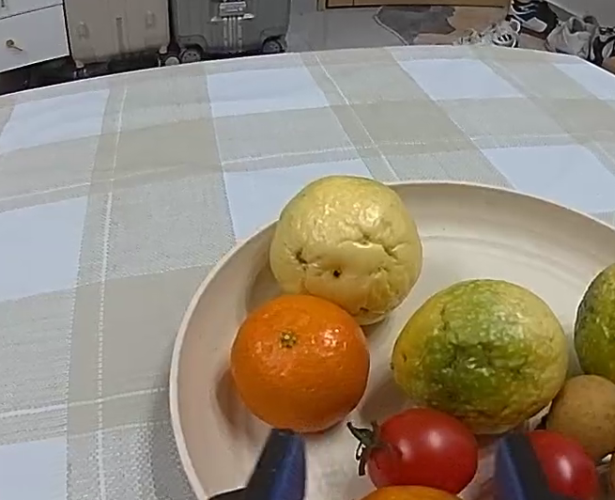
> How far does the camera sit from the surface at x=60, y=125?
The depth is 0.359 m.
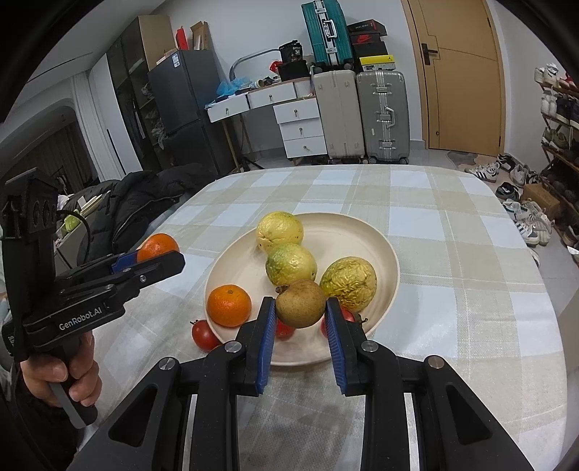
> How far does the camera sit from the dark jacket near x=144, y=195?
The depth is 0.662 m.
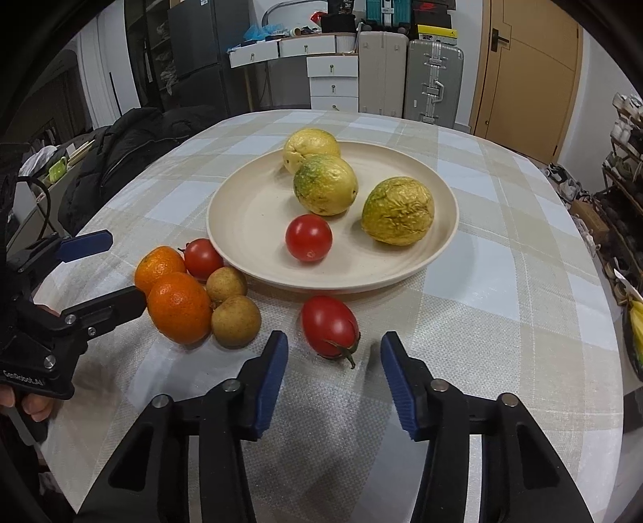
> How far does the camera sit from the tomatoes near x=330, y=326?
The depth is 0.112 m.
